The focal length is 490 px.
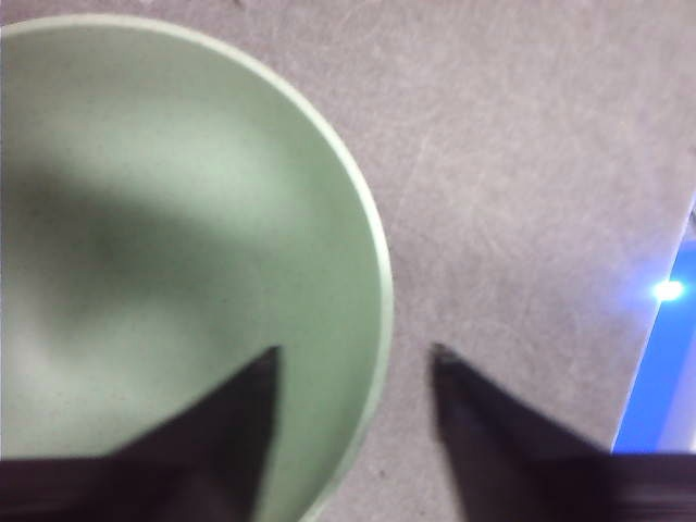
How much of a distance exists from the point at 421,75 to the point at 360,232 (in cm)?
13.7

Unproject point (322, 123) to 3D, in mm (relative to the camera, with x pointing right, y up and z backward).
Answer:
(-10, 40, -145)

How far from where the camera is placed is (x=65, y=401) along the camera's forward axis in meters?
0.213

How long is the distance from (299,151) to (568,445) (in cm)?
11.7

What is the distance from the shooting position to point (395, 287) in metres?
0.250

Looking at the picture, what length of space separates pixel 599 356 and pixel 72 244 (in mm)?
256

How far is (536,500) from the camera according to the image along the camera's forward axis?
7.5 centimetres

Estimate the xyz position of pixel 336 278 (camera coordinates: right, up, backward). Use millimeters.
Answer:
(-7, -6, -180)

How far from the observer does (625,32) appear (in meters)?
0.268

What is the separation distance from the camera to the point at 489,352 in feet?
0.831

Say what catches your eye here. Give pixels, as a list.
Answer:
- blue strip [663,371]

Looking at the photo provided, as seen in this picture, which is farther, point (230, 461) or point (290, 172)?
point (290, 172)

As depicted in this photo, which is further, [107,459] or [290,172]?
[290,172]

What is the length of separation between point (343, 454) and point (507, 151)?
18.0 cm

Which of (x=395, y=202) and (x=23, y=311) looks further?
(x=395, y=202)

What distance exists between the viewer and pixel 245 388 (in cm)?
10.4

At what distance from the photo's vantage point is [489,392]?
0.337ft

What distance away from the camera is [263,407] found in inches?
4.41
